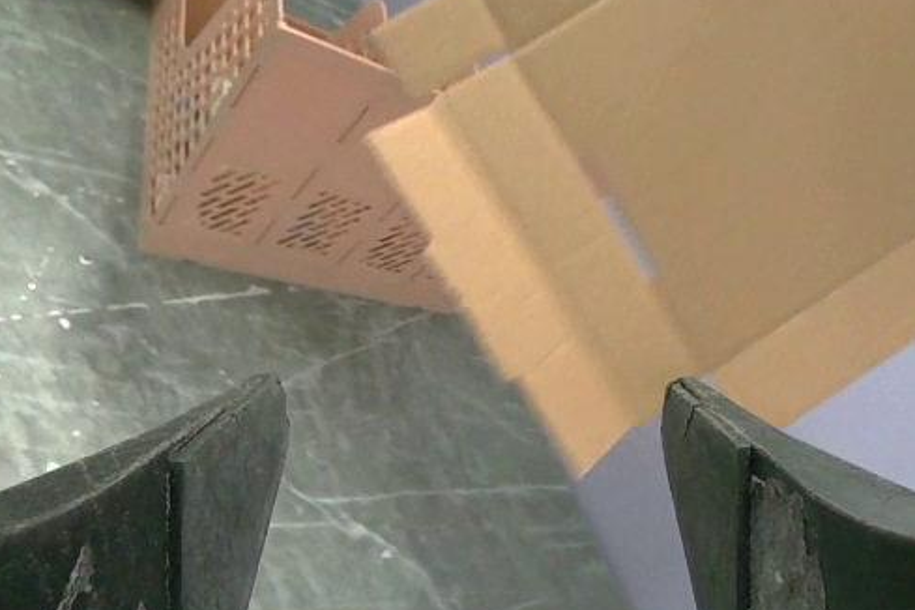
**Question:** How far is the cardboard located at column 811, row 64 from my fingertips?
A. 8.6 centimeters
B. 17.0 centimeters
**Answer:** B

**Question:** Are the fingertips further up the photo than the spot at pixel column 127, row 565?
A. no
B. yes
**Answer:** B

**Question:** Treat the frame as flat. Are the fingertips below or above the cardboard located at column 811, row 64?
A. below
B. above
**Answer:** A

